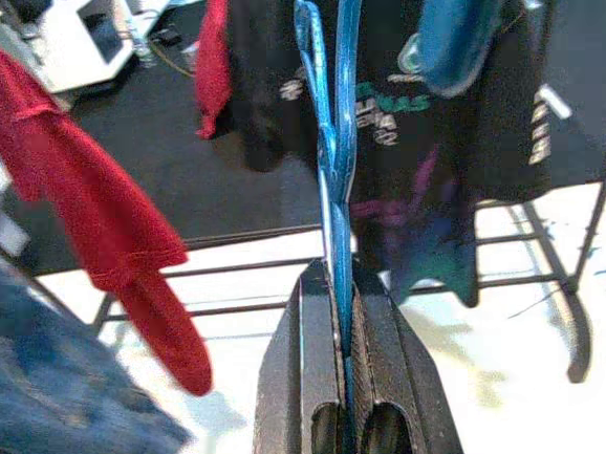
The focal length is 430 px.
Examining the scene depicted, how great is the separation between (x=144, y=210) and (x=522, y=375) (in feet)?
2.42

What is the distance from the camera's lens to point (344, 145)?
9.6 centimetres

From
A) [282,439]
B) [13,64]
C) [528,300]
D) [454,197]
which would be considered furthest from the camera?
[528,300]

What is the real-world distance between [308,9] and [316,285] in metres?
0.11

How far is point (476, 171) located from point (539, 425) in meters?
0.51

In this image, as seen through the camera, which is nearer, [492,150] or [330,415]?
[330,415]

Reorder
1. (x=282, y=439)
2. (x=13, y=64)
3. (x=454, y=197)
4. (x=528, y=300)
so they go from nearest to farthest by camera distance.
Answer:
(x=282, y=439) → (x=13, y=64) → (x=454, y=197) → (x=528, y=300)

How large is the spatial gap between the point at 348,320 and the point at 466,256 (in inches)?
25.64

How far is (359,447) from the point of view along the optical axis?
0.233 feet

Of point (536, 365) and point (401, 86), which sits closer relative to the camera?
point (401, 86)

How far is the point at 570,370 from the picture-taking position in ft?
2.54

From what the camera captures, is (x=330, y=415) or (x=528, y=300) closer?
(x=330, y=415)

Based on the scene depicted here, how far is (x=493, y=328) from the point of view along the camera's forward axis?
0.88m

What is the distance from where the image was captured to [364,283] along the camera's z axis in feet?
0.30

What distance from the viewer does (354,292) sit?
0.09m

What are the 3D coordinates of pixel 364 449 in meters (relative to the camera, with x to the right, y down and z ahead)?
(0.010, 0.036, 0.071)

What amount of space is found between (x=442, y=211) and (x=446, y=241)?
0.230 ft

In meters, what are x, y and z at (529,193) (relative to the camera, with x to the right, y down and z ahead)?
(0.272, -0.040, 0.508)

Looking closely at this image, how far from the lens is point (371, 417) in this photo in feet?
0.23

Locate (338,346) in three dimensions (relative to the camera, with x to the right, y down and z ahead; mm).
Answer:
(6, 21, 76)

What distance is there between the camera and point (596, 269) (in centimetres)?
90.3

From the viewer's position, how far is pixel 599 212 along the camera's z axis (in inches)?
26.31

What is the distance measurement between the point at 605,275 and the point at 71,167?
1.00m
